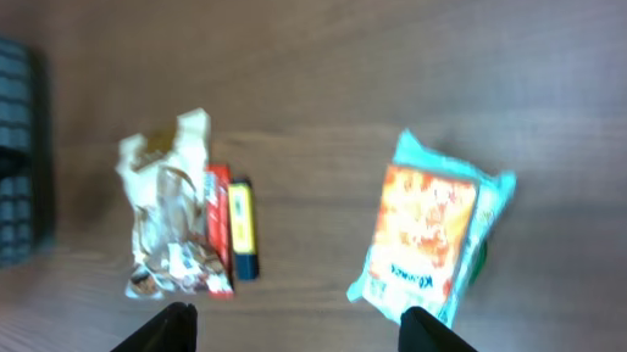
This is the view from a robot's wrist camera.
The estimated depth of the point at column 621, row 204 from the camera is 30.1 cm.
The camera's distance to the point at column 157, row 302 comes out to 52.8 cm.
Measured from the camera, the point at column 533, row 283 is 32.9 cm away.
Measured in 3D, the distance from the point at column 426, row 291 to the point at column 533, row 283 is 14.3 cm.
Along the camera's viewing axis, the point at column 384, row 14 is 38.2 cm out.
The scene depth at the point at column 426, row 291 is 24.2 cm.
